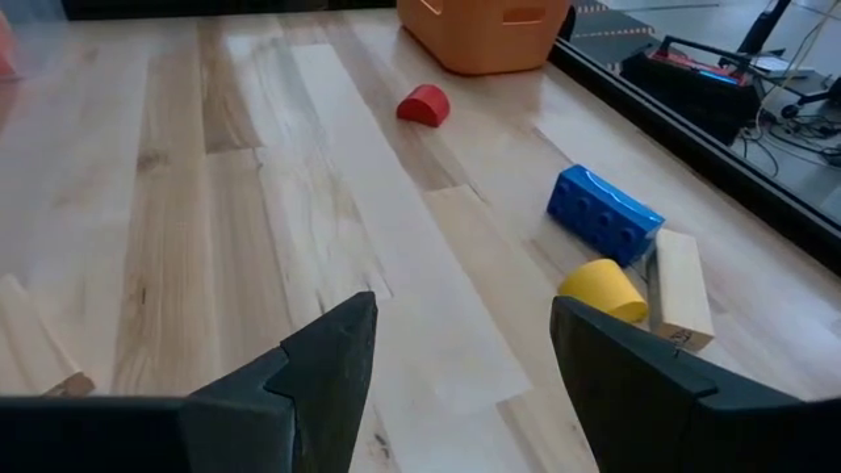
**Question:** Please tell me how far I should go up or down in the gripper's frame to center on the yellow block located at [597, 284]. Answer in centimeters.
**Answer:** 4.4 centimeters down

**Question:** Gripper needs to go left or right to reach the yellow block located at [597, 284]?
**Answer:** right

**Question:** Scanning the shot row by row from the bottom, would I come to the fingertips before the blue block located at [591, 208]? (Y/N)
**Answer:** Y

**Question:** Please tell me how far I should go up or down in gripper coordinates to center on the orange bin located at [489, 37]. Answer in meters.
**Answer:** 0.092 meters up

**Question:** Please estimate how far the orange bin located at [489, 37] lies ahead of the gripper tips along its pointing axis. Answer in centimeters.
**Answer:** 34.1 centimeters

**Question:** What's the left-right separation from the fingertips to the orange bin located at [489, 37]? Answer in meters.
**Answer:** 0.047 meters to the right

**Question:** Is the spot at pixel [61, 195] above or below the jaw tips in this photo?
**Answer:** above

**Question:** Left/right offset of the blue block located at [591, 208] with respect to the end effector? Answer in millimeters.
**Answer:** 89 millimeters to the right

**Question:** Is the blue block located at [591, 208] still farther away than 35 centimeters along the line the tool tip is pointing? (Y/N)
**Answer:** N

